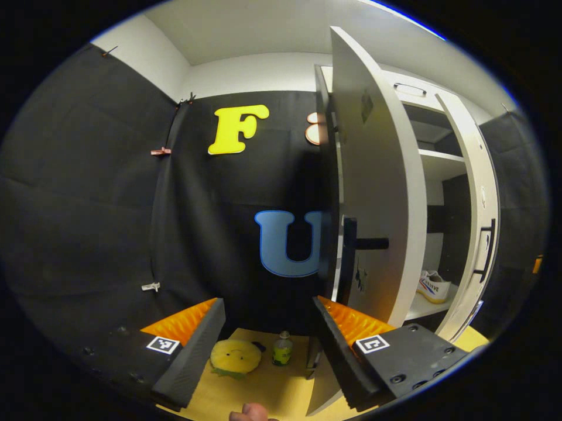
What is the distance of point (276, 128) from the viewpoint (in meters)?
0.82

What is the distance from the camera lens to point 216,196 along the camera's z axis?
0.80 m

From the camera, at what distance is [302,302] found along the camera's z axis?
0.76 meters

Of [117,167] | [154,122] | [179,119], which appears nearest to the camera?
[117,167]

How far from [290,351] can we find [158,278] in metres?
0.68

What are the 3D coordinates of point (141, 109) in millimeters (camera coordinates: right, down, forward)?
(-659, -562, 583)

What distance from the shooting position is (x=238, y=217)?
79.6 centimetres

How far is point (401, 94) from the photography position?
1.088 ft

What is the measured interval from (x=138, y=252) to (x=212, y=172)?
544 millimetres

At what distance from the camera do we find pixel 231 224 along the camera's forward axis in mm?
791

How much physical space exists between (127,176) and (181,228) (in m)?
0.37

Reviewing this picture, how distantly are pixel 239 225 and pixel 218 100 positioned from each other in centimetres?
81.0

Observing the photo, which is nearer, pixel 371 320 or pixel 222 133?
pixel 371 320

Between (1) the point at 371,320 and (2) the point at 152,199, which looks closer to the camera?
(1) the point at 371,320

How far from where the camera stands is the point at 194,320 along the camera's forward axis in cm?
9.7

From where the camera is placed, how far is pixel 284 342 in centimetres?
48.2

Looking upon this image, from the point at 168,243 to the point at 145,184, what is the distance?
0.34m

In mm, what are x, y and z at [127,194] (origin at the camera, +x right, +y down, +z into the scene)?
(-633, -78, 585)

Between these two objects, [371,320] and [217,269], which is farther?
[217,269]

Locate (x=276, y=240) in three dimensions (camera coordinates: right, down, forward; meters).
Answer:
(-0.020, 0.146, 0.790)

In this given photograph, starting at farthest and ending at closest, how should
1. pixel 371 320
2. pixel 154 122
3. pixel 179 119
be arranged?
pixel 179 119
pixel 154 122
pixel 371 320

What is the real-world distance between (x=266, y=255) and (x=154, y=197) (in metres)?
0.62

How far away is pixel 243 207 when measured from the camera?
800 millimetres
